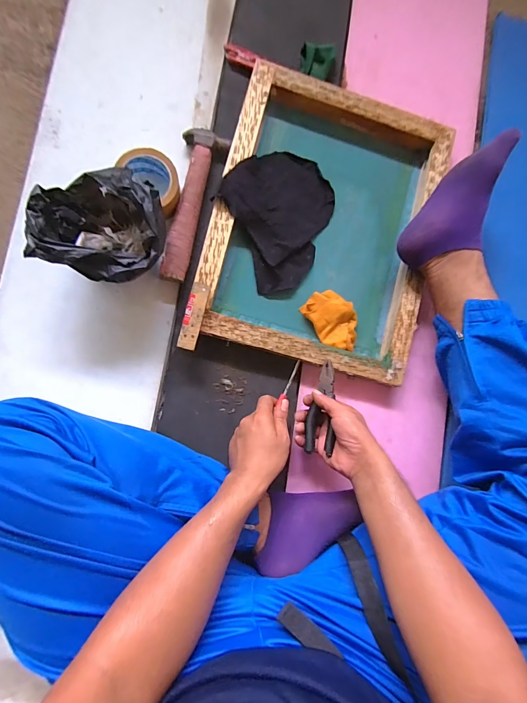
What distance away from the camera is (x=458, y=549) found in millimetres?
414

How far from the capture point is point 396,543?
1.282ft

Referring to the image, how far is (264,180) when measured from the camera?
57.3 cm

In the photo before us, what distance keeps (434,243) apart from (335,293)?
168mm

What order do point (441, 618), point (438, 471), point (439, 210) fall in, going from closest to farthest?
point (441, 618) → point (439, 210) → point (438, 471)

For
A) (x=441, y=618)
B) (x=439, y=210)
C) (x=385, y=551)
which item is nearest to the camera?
(x=441, y=618)

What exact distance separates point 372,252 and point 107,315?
0.47 m

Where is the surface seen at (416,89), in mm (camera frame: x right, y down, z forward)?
(281, -483, 634)

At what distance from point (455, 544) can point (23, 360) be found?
2.151 ft

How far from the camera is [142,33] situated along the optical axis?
57.1 cm

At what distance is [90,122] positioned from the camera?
1.829 ft

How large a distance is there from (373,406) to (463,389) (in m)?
0.14

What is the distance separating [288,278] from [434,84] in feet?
1.51

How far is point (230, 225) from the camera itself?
0.55m

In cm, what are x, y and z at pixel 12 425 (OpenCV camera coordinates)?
(-28.5, 8.4, 38.1)

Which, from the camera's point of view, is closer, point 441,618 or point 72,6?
point 441,618

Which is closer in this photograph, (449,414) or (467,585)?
(467,585)

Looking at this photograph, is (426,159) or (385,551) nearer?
(385,551)

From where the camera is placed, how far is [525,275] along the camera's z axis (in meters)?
0.63

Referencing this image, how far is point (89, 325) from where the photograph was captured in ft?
1.78

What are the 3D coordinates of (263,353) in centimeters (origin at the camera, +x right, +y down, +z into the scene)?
(0.0, 0.4, 56.9)

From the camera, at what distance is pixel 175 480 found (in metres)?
0.46

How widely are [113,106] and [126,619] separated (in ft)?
2.34
